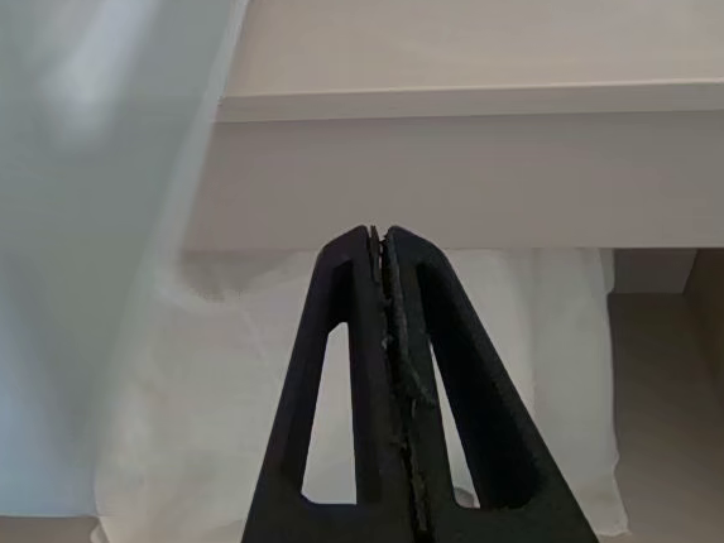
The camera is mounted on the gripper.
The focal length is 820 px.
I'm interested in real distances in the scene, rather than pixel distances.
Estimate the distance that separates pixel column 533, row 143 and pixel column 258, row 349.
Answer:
It's about 32.7 centimetres.
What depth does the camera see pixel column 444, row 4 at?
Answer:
That's 42.2 centimetres.
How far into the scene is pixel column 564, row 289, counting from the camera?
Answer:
Maybe 62.8 centimetres.
